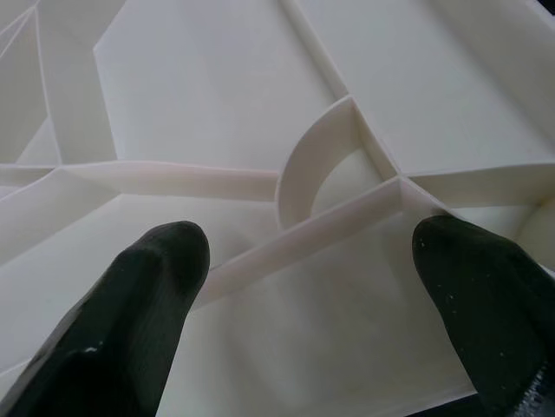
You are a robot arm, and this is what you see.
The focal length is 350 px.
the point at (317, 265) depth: 11.8 cm
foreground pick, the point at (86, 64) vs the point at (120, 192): the point at (120, 192)
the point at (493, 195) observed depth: 10.4 cm
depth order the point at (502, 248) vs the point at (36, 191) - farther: the point at (36, 191)
